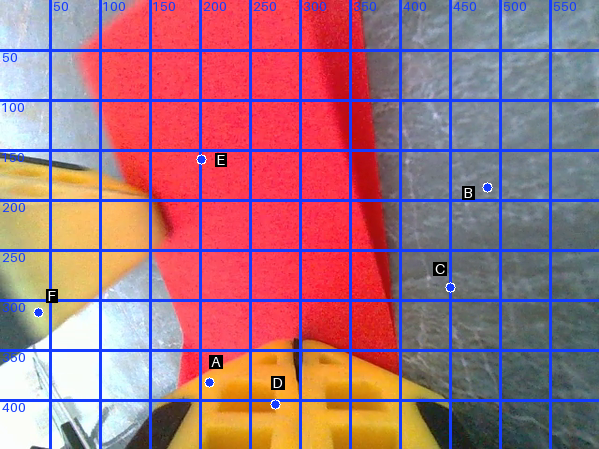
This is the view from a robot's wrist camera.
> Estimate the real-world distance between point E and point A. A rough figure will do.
I get 5 centimeters.
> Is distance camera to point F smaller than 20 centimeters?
yes
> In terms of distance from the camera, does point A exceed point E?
no
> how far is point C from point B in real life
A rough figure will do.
The distance is about 2 centimeters.
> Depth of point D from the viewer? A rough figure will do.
It's roughly 6 centimeters from the lens.
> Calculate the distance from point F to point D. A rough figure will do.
roughly 6 centimeters
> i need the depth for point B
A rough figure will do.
That's 5 centimeters.
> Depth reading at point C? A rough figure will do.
It's 6 centimeters away.
